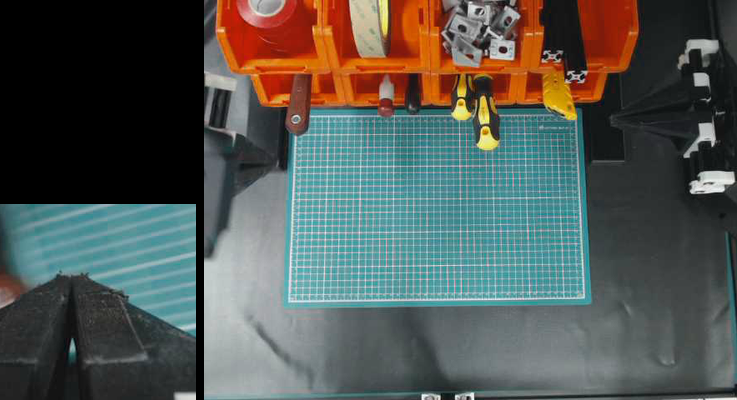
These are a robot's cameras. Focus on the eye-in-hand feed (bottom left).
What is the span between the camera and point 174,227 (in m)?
0.412

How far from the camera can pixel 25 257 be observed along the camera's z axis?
454mm

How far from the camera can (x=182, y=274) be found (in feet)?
1.364

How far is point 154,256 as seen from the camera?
0.420m

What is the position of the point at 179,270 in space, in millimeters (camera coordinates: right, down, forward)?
(58, -23, 416)

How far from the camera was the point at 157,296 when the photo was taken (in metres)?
0.424

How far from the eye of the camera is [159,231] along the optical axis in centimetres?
41.6

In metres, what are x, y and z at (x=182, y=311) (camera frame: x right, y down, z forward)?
(0.061, 0.006, 0.420)

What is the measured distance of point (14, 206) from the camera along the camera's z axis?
0.450 metres

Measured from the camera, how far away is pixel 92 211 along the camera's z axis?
43.0cm

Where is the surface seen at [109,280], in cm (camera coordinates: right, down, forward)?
(0.9, -1.6, 43.4)

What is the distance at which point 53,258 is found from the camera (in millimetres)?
446
